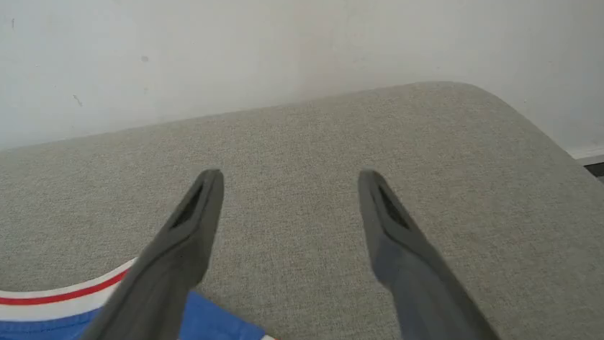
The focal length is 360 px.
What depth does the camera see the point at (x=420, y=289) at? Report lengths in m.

About 0.073 m.

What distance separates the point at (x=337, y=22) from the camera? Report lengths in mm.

476 mm, roughly.

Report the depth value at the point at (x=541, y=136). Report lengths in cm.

The depth is 34.9 cm.

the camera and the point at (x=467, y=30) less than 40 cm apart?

No

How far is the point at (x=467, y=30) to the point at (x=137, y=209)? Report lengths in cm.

Close to 49.2 cm.

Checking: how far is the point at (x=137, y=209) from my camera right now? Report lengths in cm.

30.1 cm, roughly.

